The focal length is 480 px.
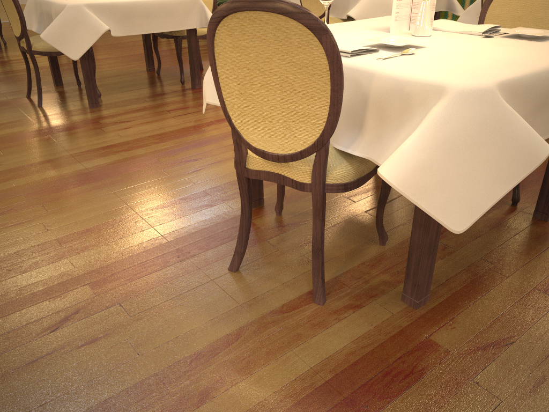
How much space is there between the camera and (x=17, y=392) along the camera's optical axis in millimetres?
1298

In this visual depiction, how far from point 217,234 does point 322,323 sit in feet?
2.22

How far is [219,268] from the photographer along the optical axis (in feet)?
5.90

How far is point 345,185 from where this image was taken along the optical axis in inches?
58.5

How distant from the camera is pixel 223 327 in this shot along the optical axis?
151 cm

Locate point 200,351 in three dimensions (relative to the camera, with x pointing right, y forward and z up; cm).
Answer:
(-22, 142, -44)

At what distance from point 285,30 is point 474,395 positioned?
109 cm

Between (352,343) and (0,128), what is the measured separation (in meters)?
2.97

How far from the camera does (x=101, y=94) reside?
13.0 ft

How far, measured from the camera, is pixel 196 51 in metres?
4.07

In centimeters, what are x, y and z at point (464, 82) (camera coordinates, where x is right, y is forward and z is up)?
(48, 120, 31)

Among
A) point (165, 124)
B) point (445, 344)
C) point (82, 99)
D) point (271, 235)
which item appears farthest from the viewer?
point (82, 99)

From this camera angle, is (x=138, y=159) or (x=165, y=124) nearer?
(x=138, y=159)

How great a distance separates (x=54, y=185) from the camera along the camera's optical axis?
2.46m

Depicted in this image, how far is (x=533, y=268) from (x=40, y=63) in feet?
17.4

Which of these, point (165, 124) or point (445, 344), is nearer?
point (445, 344)

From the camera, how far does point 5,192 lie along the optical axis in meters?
2.39

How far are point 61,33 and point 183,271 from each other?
2.38 metres

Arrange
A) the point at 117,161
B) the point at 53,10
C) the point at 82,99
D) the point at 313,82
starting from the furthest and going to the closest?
the point at 82,99 → the point at 53,10 → the point at 117,161 → the point at 313,82

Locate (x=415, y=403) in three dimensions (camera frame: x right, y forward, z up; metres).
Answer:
(0.37, 1.25, -0.52)

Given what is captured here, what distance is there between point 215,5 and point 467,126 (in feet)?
12.1

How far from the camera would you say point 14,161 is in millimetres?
2755

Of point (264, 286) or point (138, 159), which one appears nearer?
point (264, 286)
